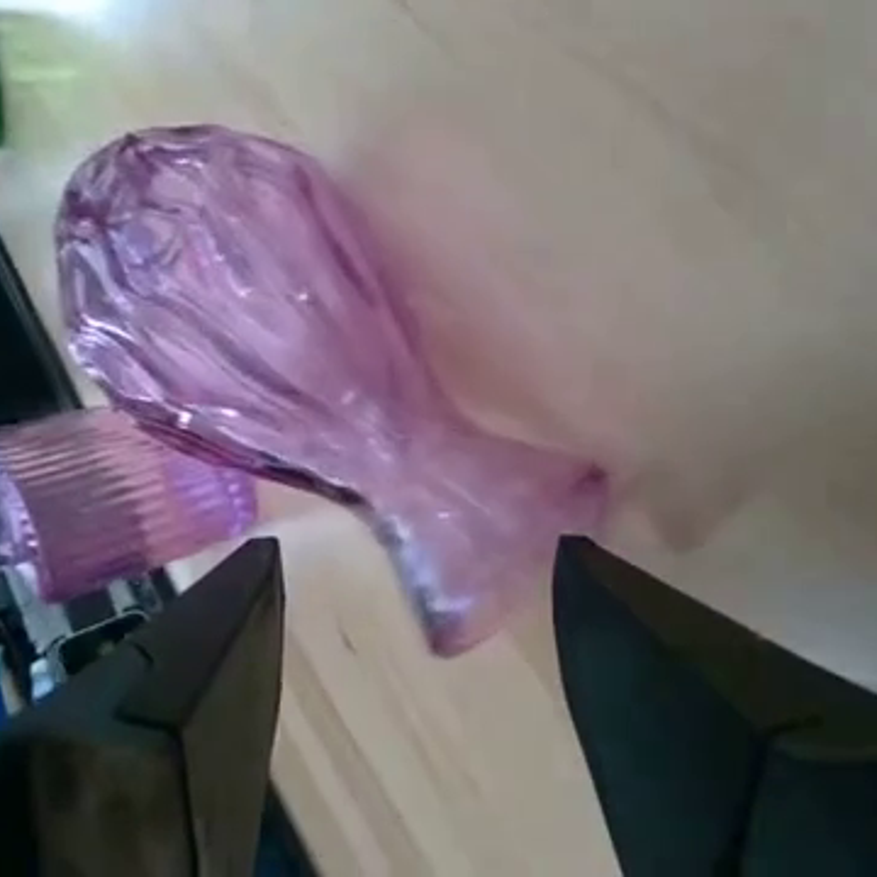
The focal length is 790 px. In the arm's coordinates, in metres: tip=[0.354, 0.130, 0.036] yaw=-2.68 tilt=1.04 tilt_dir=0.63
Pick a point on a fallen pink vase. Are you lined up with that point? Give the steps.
Fallen pink vase: at (286, 366)
Spot straight below the gripper: (638, 487)
Offset right in the image ≈ -0.042 m
Offset up in the image ≈ 0.014 m
Image right, in the arm's axes = (cos(yaw), sin(yaw)) = (cos(-2.68), sin(-2.68)) = (-0.895, -0.445)
Image up, in the arm's axes = (-sin(yaw), cos(yaw)) = (0.445, -0.895)
Move = offset right × image right + offset up × image up = -0.042 × (-0.895, -0.445) + 0.014 × (0.445, -0.895) = (0.044, 0.006) m
New position = tip + move = (0.354, 0.130) + (0.044, 0.006) = (0.398, 0.136) m
Length of the move = √(0.044² + 0.006²) = 0.044 m
Lined up (within 0.02 m)? 0.044 ≥ 0.02, so no
